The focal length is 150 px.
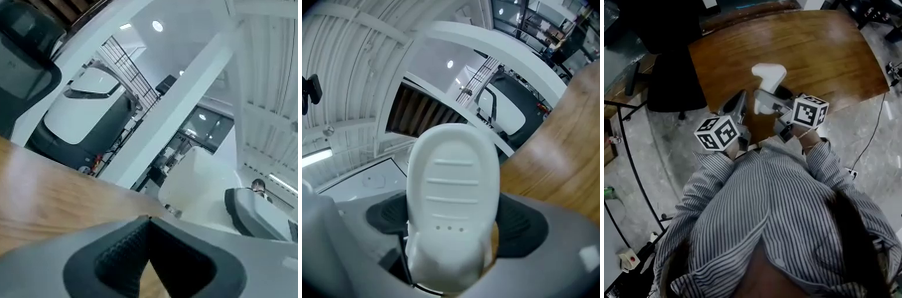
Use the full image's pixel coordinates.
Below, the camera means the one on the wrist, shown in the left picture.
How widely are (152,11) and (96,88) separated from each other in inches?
224.37

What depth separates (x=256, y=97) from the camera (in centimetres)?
231.1

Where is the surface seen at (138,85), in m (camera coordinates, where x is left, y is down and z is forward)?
(0.523, -3.240, 7.176)

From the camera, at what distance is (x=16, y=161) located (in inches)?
12.25

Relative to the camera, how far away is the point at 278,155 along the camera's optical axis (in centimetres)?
312.6

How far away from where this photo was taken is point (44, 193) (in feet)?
1.009

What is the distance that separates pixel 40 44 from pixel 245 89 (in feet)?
9.227

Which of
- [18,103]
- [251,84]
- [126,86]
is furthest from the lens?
[251,84]

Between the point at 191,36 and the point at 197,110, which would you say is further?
the point at 197,110

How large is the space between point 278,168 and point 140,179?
12.948 feet

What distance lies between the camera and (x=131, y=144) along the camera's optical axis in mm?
1413

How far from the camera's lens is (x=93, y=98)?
129.9cm

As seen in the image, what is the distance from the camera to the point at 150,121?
4.637ft

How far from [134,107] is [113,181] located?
80.6cm

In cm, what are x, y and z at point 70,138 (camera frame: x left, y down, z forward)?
(73.3, -9.5, 129.4)

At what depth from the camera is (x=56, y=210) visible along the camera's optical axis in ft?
0.960

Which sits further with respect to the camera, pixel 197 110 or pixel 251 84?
pixel 197 110

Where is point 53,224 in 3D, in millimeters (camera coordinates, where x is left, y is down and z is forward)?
(189, 154, 253)

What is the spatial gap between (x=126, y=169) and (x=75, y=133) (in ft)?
1.905

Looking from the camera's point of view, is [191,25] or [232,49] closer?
[232,49]

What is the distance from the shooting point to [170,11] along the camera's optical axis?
4.080 meters

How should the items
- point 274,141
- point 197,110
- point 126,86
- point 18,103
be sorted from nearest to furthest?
point 18,103, point 126,86, point 274,141, point 197,110

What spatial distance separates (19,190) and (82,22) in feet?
8.885
